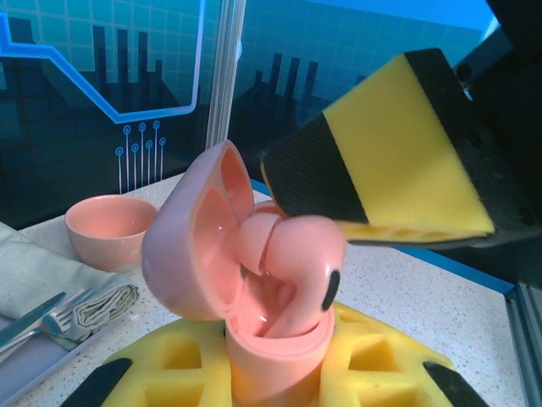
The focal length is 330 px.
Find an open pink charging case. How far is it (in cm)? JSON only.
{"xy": [190, 246], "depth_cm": 6.4}
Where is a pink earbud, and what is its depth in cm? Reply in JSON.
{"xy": [296, 254], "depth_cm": 6.9}
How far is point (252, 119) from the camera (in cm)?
80.1
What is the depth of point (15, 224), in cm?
49.6
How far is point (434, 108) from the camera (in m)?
0.091
